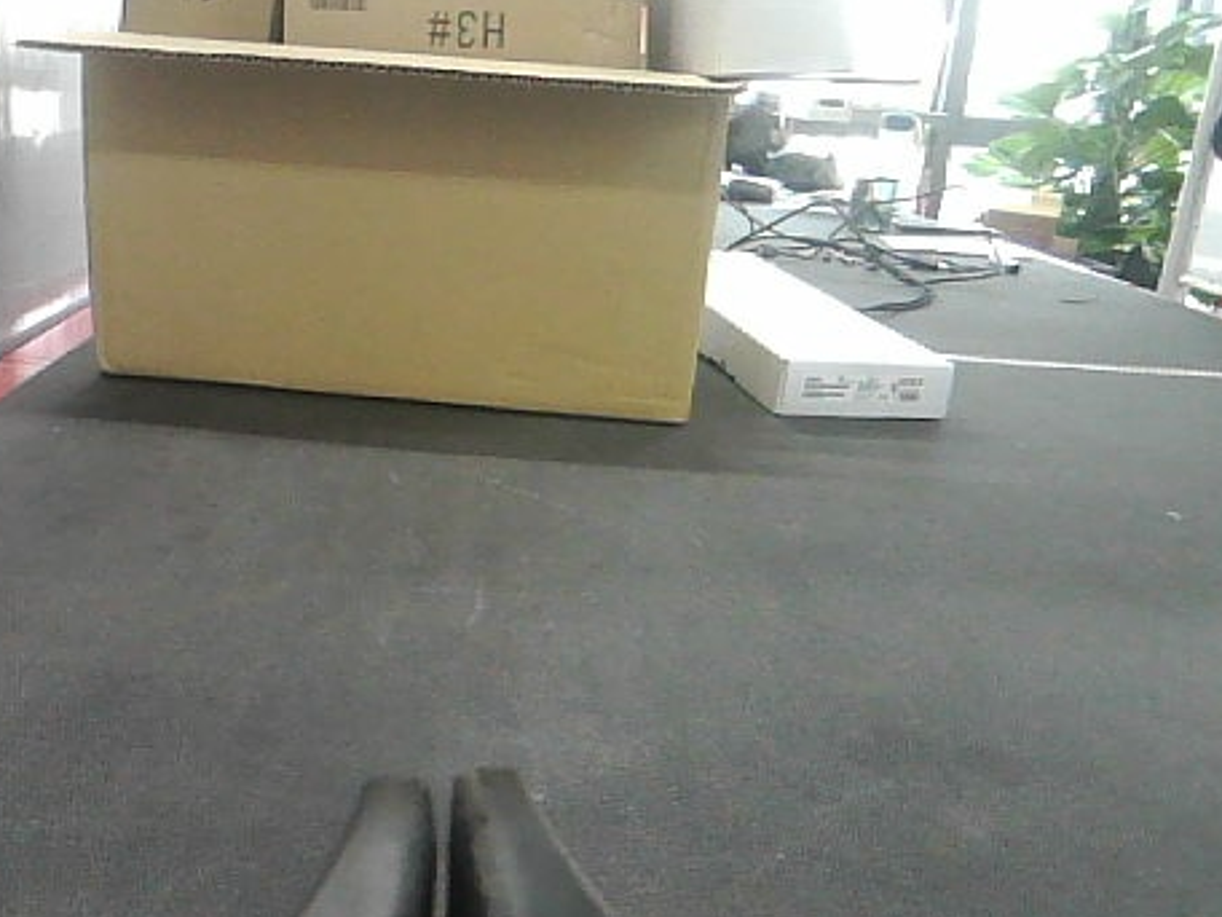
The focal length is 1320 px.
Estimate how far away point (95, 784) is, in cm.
46.8
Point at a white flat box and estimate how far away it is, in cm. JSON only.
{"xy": [824, 352], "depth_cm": 103.7}
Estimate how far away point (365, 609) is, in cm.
62.5
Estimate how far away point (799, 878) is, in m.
0.439
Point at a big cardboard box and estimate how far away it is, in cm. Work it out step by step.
Pixel: (395, 215)
Edges: (87, 200), (709, 252)
Size in the image = √((709 - 87)² + (252 - 200)²) = 624 px
Actual size ≈ 44.4 cm
Depth = focal length × actual size / size in the image = 1320 × 44.4 / 624 = 93.9 cm
